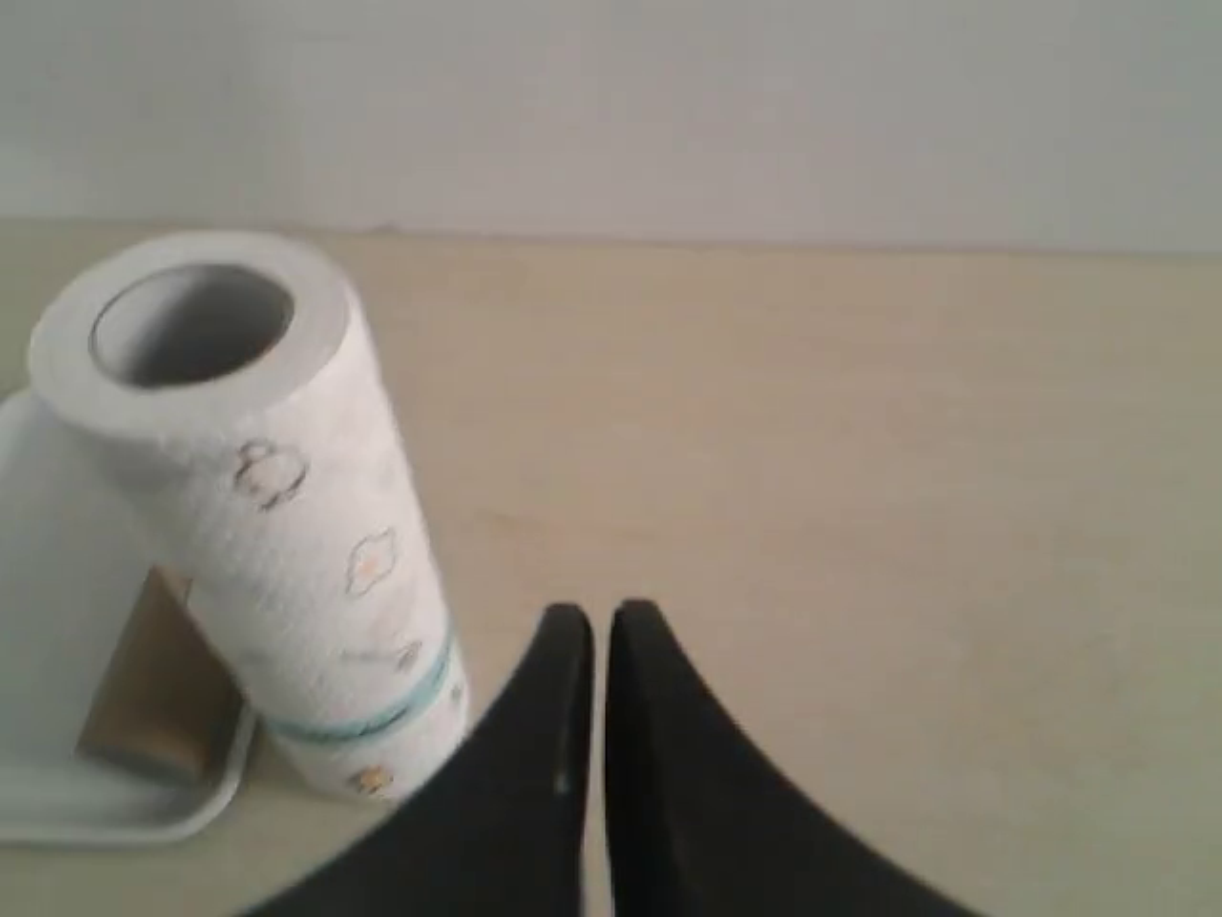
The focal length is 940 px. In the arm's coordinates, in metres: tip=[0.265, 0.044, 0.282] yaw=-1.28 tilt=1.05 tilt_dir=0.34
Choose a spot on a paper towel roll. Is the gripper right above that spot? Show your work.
Paper towel roll: at (205, 362)
Spot straight below the gripper: below the image
Error right in the image ≈ -0.124 m
Error up in the image ≈ 0.138 m
Image right, in the arm's axes = (cos(yaw), sin(yaw)) = (cos(-1.28), sin(-1.28)) = (0.287, -0.958)
Image up, in the arm's axes = (-sin(yaw), cos(yaw)) = (0.958, 0.287)
Move = error right · image right + error up · image up = -0.124 · (0.287, -0.958) + 0.138 · (0.958, 0.287) = (0.097, 0.158) m
New position = tip + move = (0.265, 0.044) + (0.097, 0.158) = (0.362, 0.202) m
Distance to move = √(0.097² + 0.158²) = 0.185 m
Lined up (within 0.02 m)? 0.185 ≥ 0.02, so no
